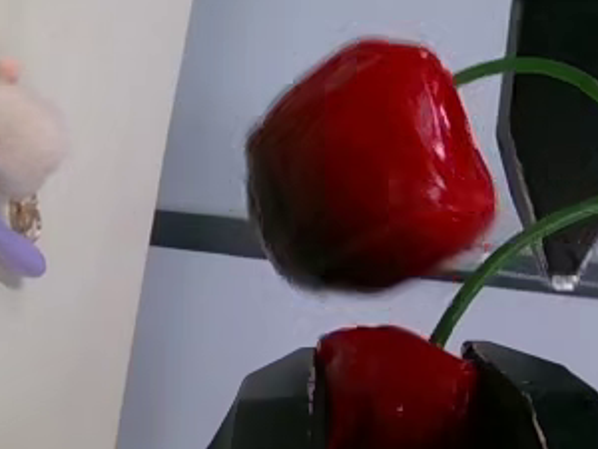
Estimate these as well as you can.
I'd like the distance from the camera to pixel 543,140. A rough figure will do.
The depth is 13 cm.

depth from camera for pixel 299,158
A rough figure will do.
The camera is 9 cm from pixel 299,158.

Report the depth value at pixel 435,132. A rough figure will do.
9 cm from the camera.

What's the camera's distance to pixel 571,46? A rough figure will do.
About 13 cm from the camera.

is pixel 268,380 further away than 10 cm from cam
no

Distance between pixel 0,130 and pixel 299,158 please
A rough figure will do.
Looks like 30 cm.

